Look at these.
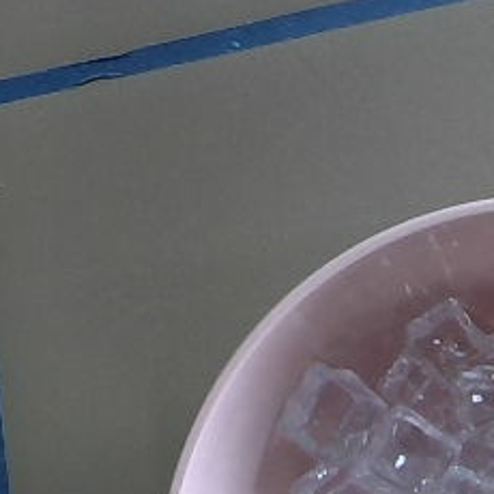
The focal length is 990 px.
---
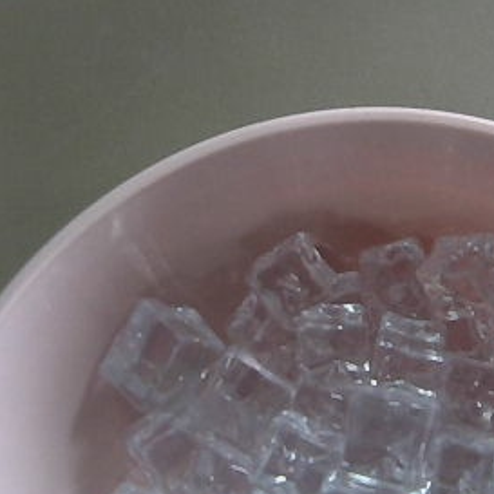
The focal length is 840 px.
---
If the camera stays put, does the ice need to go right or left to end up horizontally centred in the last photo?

Right.

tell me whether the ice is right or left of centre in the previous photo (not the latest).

Right.

